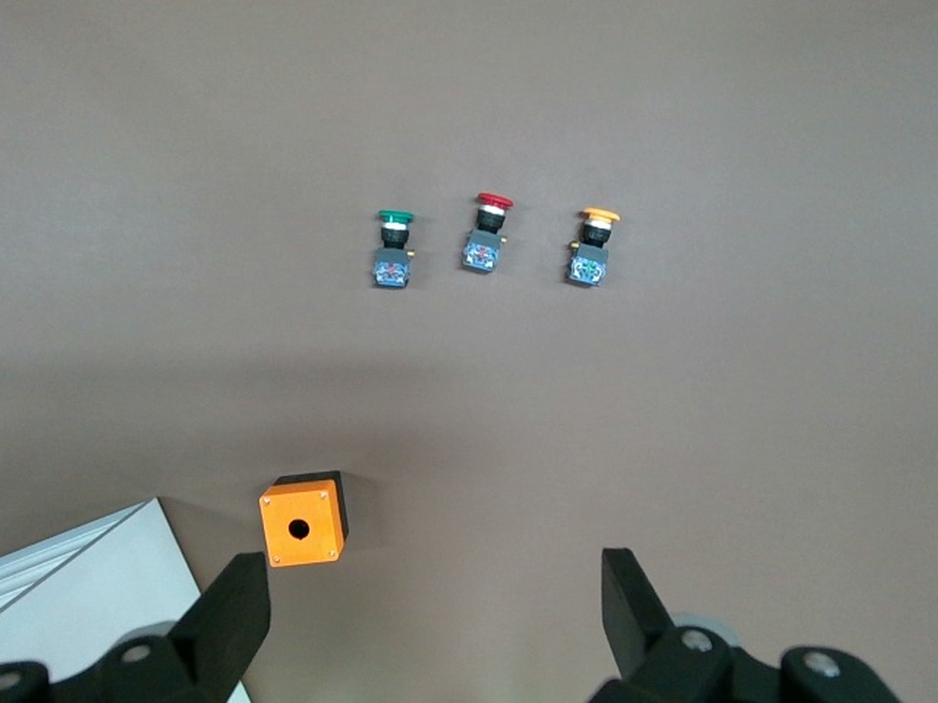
1. Side of the bolt at pixel column 818, row 662 with respect to the end effector: left or right?
Right, judging by the image.
2. What distance separates the bolt at pixel column 818, row 662 from the camera? (Unit: centimetres)
Close to 9.5 cm.
